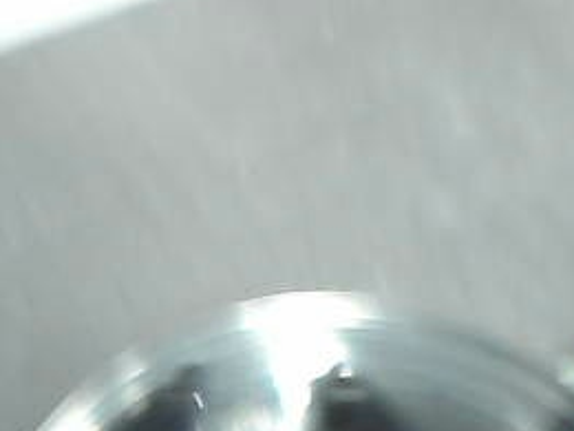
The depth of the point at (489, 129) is 690 millimeters.
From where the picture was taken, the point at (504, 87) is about 721 millimeters away.
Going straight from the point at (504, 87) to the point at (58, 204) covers 325 millimeters.
